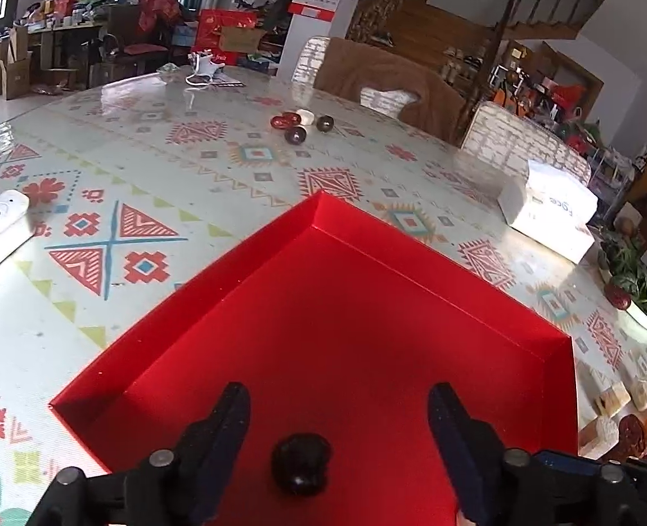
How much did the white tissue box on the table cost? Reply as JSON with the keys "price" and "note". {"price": null, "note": "The photo doesn't show what the tissue box cost, so I can't tell."}
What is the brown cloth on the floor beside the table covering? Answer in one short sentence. The brown cloth isn't on the floor; it's draped over a chair.
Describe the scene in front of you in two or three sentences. A red open tray with a dark, shiny round object in it sits on a table with a colourful geometric pattern, between my two black gripper fingers. Further back on the table are a few small round objects and a white tissue box, with patterned chairs along the far side. Behind them is a cluttered room with boxes and a wooden staircase.
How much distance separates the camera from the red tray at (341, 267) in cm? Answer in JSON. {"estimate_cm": 25.5}
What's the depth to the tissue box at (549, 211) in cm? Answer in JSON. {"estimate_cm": 39.7}
